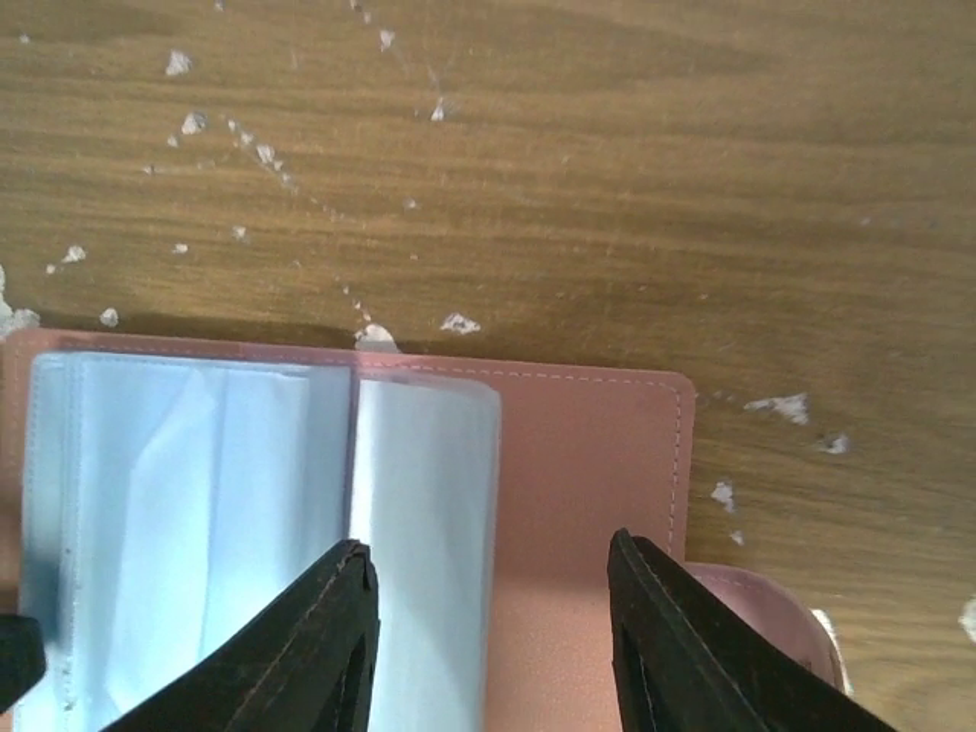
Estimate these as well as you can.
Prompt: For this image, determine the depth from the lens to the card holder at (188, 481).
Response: The camera is 13.1 cm from the card holder at (188, 481).

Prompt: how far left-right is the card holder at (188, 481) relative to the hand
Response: Just about 6.7 cm left.

